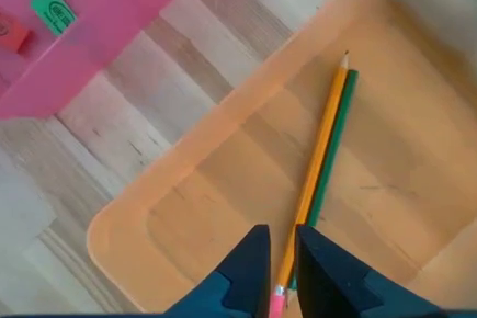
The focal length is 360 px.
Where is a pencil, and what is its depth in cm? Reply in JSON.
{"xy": [339, 79], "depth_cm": 25.2}
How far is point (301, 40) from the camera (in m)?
0.246
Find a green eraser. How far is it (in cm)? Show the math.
Pixel: (52, 8)
Edge pixels: (43, 19), (63, 1)
Size in pixels = sqrt((63 - 43)^2 + (19 - 1)^2) = 27 px
Actual size: about 1.9 cm
Distance from the camera = focal length * actual size / size in pixels = 360 * 1.9 / 27 = 25.3 cm
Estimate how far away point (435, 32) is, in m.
0.237
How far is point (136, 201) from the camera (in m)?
0.257
